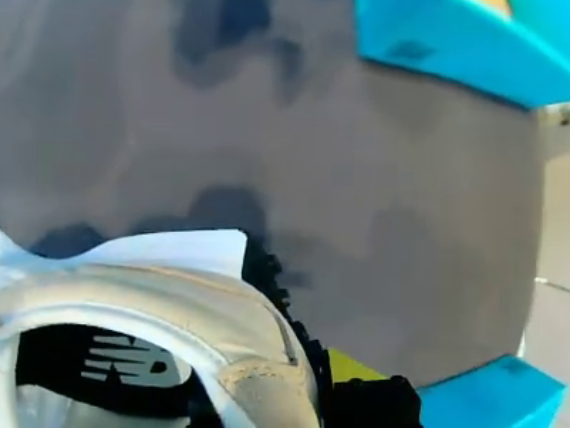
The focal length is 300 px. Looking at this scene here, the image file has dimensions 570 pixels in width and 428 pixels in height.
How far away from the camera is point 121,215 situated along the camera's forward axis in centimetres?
25.0

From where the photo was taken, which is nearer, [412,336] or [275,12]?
[275,12]

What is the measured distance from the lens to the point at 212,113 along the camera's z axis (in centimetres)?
25.8

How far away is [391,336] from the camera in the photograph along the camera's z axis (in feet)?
1.014

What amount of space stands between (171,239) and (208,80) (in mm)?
192

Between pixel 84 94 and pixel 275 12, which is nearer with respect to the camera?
pixel 84 94

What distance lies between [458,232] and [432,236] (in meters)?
0.041

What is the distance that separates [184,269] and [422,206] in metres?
0.276

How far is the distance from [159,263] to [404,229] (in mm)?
261

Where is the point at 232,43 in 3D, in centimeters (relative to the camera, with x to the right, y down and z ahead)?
(-5.3, -16.6, 25.5)

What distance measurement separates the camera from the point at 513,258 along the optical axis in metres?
0.339

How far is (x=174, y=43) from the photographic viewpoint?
0.804 ft

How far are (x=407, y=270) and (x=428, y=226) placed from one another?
0.055m

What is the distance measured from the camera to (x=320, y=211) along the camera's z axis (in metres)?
0.283

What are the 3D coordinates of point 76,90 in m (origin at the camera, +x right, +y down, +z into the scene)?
(-0.212, -0.129, 0.230)

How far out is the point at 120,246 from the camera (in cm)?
11.5

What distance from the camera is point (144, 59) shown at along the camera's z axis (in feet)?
0.792

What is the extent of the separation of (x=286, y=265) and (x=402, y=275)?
13.1 cm

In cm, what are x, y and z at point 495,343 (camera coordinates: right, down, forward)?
(32.5, 19.5, 34.7)

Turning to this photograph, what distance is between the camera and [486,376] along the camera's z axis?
31.8 centimetres
